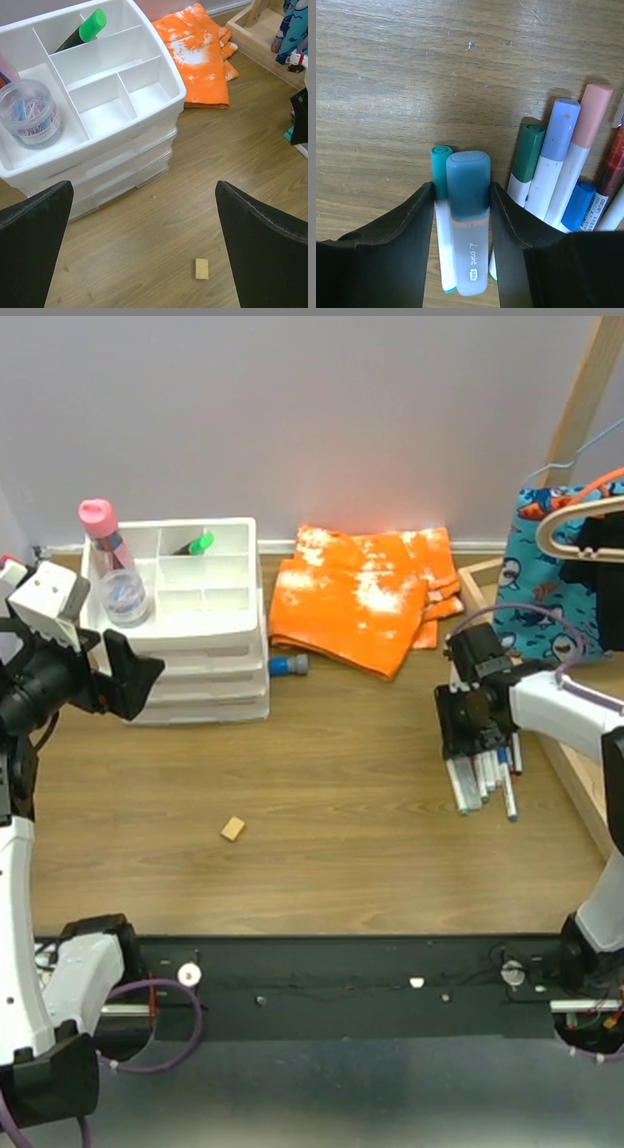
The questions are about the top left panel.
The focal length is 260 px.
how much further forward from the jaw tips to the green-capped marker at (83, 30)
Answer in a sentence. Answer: In the pointing direction, the distance still to close between the jaws and the green-capped marker at (83, 30) is 0.221 metres.
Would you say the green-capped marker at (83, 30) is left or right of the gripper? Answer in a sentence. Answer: The side of the gripper that the green-capped marker at (83, 30) is on is the left.
